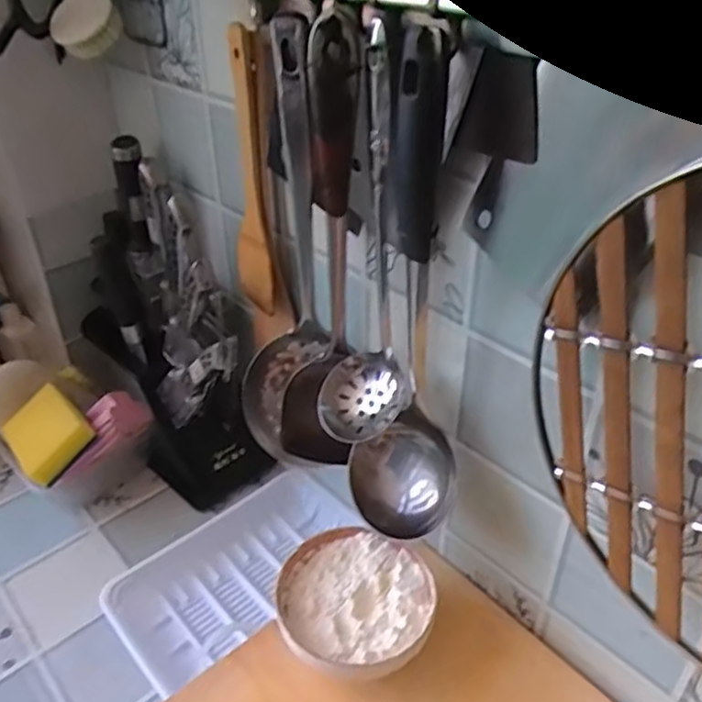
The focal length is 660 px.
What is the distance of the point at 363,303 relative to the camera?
52.2cm

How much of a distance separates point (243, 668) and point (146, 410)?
0.998 feet

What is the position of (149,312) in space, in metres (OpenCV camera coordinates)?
(-0.220, -0.042, 0.719)

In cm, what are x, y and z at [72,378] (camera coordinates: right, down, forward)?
(-32.0, 3.2, 75.7)

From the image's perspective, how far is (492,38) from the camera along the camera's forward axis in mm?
322

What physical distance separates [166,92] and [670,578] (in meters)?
0.57

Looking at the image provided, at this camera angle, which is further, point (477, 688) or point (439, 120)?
point (477, 688)

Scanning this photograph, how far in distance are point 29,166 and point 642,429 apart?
2.414ft

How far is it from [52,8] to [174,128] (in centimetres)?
14.6

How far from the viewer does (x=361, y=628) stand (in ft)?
1.56

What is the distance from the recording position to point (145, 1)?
1.925 feet

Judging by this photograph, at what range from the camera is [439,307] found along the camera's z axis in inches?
17.84

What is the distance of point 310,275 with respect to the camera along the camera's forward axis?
1.610 ft

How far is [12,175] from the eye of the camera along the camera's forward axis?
0.77 metres

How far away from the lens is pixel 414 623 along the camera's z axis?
469 mm

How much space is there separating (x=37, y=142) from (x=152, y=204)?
22.1cm

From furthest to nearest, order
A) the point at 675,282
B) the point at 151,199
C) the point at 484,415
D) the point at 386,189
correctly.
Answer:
the point at 151,199 → the point at 484,415 → the point at 386,189 → the point at 675,282

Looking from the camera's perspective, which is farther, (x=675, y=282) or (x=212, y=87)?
(x=212, y=87)

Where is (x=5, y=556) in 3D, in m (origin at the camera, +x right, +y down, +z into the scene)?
(-0.339, 0.202, 0.648)

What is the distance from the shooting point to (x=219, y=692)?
0.47 metres

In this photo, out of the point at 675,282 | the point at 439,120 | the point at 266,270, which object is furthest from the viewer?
the point at 266,270

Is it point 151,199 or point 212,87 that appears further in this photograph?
point 151,199

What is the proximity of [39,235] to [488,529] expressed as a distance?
0.56m
